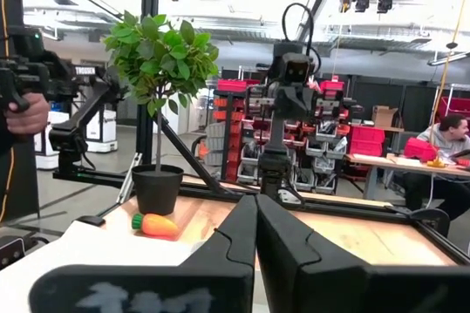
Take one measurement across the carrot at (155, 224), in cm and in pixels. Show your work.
Physical size ≈ 9.0 cm
Opposite edges: (132, 222), (177, 227)
Size in pixels = √((177 - 132)² + (227 - 222)²) = 45 px
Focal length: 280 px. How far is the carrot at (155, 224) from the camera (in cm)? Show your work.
Distance from the camera = focal length · physical size / size in pixels = 280 · 9.0 / 45 = 56.0 cm
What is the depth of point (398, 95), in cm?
366.4
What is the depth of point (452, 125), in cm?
219.4
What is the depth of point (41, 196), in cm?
292.9
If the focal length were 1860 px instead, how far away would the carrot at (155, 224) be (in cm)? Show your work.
Distance from the camera = focal length · physical size / size in pixels = 1860 · 9.0 / 45 = 372.0 cm
